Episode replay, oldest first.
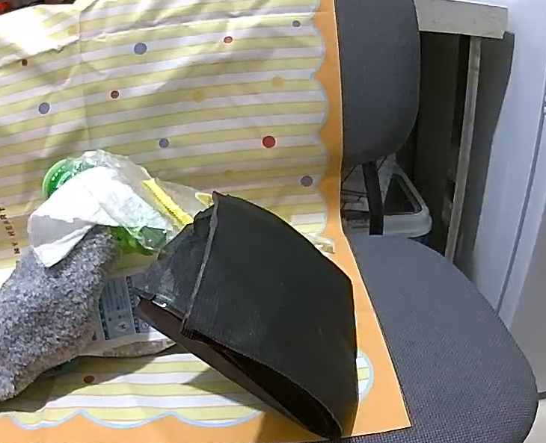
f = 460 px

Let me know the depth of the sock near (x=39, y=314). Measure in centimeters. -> 31.7 cm
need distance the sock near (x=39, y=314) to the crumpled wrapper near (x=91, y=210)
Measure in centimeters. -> 8.9 cm
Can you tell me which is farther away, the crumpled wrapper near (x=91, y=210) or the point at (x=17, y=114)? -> The point at (x=17, y=114)
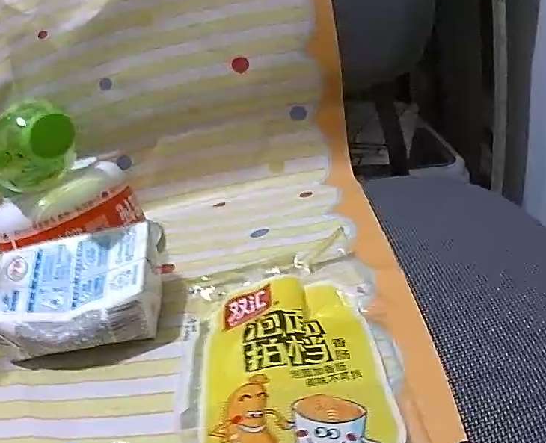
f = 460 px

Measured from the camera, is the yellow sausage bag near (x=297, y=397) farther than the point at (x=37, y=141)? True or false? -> False
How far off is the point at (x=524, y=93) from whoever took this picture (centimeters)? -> 58.1 cm
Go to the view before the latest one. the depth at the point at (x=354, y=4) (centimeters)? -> 50.9 cm
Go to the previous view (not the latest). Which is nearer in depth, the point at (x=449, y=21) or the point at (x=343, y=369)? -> The point at (x=343, y=369)
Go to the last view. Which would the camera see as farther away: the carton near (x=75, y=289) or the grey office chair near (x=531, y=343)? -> The carton
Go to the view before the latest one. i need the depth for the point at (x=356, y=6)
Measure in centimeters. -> 50.9 cm
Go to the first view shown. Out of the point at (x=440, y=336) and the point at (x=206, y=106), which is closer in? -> The point at (x=440, y=336)
